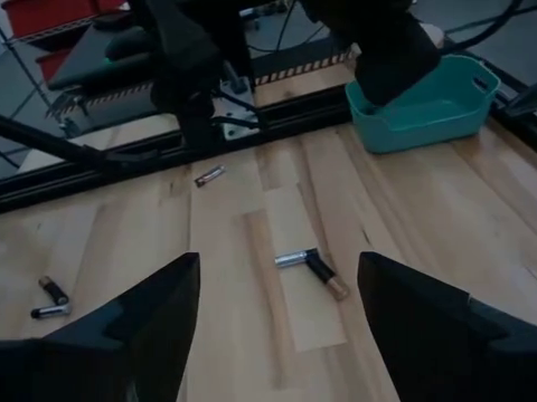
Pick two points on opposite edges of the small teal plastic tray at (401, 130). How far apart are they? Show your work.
Real span ≈ 16.0 cm
Opposite edges: (353, 121), (498, 85)
Span in pixels = √((498 − 353)² + (121 − 85)²) = 149 px
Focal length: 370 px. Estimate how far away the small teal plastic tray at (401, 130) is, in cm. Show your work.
Distance from the camera = focal length × real span ÷ span in pixels = 370 × 16.0 ÷ 149 = 39.7 cm
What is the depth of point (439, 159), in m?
0.410
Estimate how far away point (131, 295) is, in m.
0.077
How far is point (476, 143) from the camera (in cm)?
41.3
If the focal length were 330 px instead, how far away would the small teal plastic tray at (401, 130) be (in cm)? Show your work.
Distance from the camera = focal length × real span ÷ span in pixels = 330 × 16.0 ÷ 149 = 35.4 cm
